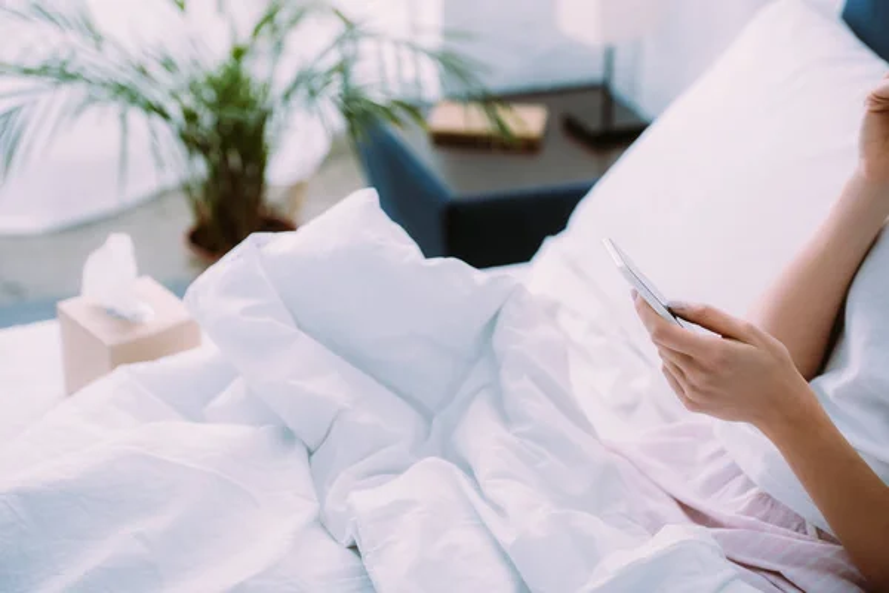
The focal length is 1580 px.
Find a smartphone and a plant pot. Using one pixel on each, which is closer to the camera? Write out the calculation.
Smartphone: at (642, 283), depth ≈ 137.9 cm
Plant pot: at (218, 255), depth ≈ 243.2 cm
Depths: 137.9 < 243.2
Answer: smartphone
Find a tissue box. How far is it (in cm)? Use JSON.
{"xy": [122, 335], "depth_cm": 172.2}
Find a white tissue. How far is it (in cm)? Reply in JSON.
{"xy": [114, 279], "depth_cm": 176.2}
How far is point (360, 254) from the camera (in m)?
1.569
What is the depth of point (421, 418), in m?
1.569
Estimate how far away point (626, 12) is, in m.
2.272
